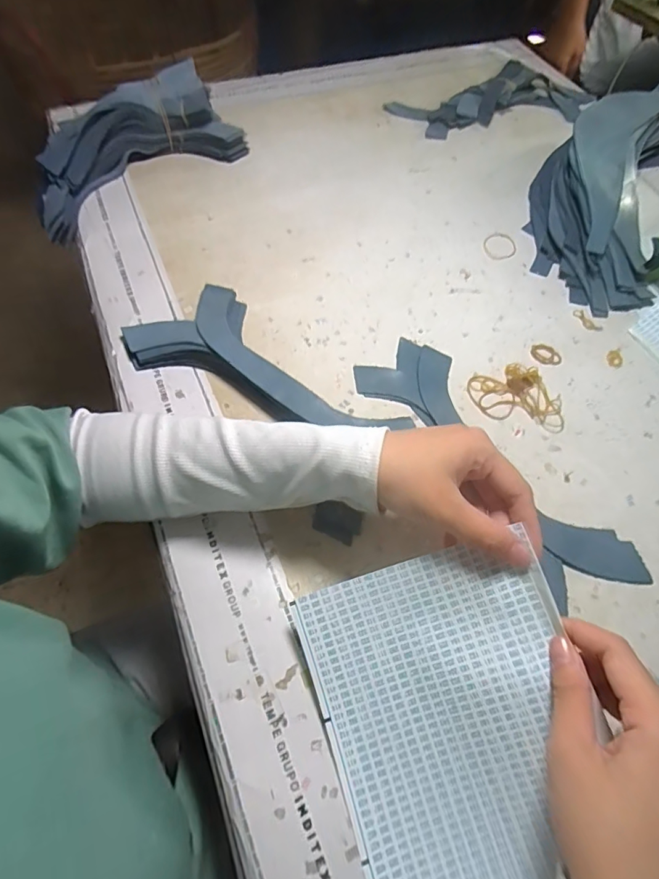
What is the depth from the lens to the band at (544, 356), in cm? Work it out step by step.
Opposite edges: (530, 350), (561, 360)
Real size parallel to the image plane ≈ 3.0 cm
Size in the image = √((561 − 530)² + (360 − 350)²) = 33 px
Focal length ≈ 490 px
Distance from the camera = focal length × real size ÷ size in the image = 490 × 3.0 ÷ 33 = 44.5 cm
